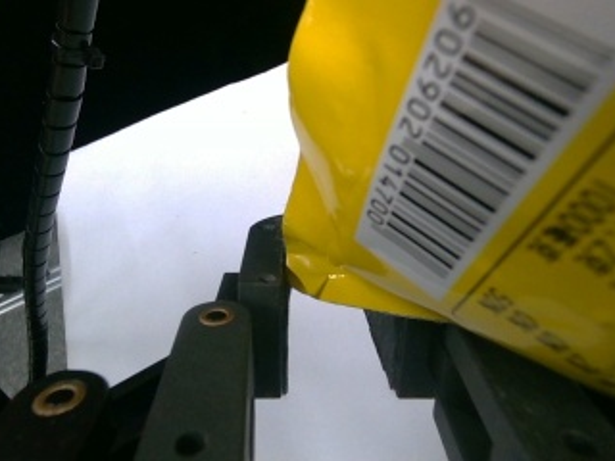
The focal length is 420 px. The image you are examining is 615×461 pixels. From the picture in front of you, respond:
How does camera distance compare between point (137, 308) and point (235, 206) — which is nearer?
point (137, 308)

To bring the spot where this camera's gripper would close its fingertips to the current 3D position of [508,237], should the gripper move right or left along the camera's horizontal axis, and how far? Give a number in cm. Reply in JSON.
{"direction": "right", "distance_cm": 2.0}

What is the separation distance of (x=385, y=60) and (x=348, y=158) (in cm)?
1.5

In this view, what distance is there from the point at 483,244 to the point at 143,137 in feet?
1.215

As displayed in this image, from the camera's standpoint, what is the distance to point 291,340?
221 mm

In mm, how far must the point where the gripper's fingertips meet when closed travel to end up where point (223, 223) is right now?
184

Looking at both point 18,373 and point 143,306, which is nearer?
point 143,306

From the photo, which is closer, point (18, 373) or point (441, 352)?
point (441, 352)

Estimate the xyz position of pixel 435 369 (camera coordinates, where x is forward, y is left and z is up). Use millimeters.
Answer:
(78, -24, -26)

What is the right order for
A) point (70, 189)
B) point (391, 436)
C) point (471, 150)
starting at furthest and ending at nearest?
1. point (70, 189)
2. point (391, 436)
3. point (471, 150)

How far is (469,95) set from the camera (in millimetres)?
47

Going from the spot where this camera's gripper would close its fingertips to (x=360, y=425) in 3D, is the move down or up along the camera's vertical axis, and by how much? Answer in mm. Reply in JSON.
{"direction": "down", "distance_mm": 81}

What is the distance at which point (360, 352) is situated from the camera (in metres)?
0.210

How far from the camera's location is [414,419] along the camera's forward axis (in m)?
0.185

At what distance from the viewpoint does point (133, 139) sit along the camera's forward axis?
0.373 meters

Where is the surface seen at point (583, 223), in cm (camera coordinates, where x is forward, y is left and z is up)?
(4.7, -3.0, 0.1)

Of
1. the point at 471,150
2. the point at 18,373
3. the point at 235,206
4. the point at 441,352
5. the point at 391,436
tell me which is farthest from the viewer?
the point at 18,373

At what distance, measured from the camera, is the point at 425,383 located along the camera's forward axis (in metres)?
0.082

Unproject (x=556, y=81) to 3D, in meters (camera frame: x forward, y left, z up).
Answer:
(0.042, -0.024, 0.015)

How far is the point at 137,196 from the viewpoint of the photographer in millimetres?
321

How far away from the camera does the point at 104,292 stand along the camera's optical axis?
26.5cm

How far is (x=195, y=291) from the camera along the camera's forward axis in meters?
0.253

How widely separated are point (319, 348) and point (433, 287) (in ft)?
0.529

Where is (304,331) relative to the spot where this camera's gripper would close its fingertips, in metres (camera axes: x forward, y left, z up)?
(0.110, 0.007, -0.047)

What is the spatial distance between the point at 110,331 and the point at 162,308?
1.31 inches

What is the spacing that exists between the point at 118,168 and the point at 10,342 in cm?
101.2

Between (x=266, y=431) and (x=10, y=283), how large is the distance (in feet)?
4.144
